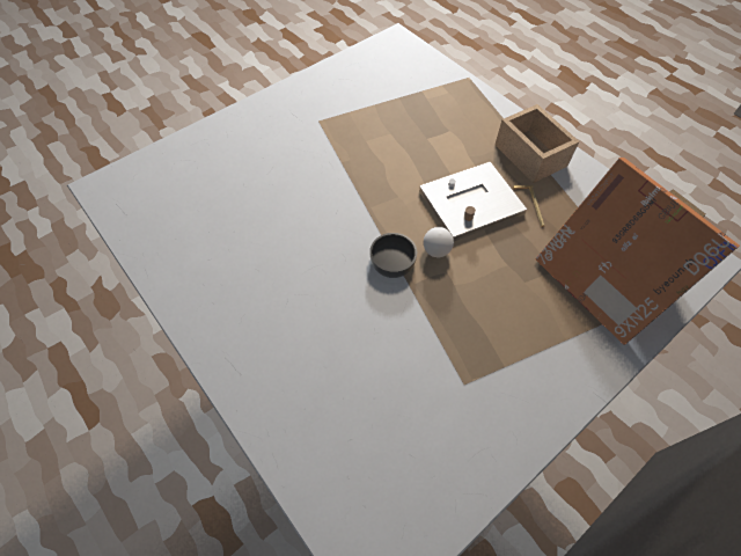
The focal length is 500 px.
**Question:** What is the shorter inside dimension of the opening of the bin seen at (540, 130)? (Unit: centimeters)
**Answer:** 5.7

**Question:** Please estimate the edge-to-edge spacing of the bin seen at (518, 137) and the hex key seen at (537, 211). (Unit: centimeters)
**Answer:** 0.8

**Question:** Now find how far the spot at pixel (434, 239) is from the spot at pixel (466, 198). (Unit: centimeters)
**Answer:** 12.0

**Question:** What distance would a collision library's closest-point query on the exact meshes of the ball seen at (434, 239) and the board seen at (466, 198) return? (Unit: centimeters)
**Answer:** 0.8

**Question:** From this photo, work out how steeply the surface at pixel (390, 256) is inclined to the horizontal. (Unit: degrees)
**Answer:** 0

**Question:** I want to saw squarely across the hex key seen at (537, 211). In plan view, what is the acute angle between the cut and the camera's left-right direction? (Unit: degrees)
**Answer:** 4

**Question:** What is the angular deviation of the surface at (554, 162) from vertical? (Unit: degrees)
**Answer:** 0

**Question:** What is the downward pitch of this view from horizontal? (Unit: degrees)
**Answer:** 58

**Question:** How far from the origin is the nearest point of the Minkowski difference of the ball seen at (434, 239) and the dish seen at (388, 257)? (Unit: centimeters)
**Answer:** 1.2

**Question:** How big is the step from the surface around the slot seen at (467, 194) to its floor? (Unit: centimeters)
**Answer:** 0.5

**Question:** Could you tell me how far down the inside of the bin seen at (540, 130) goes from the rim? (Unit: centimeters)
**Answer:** 4.6

